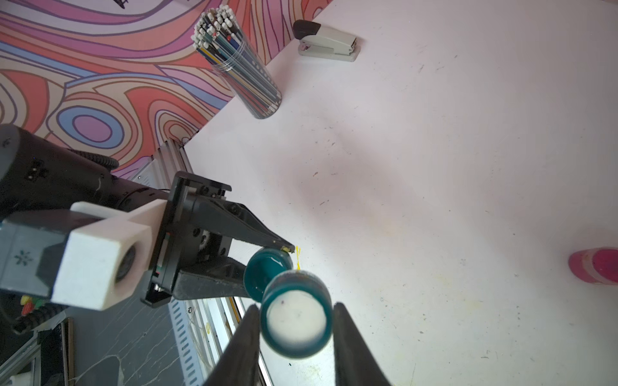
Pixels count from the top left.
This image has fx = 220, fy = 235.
1. A rangefinder aimed at the teal lid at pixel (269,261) accidentally measured the grey stapler instead. Is the resulting reading for the teal lid too high or too low?
too high
2. Does the grey stapler fail to be farther from the lens than the teal lid?
no
3. Trimming the image from the bottom edge upward, which of the teal lid or the grey stapler stays visible longer?
the grey stapler
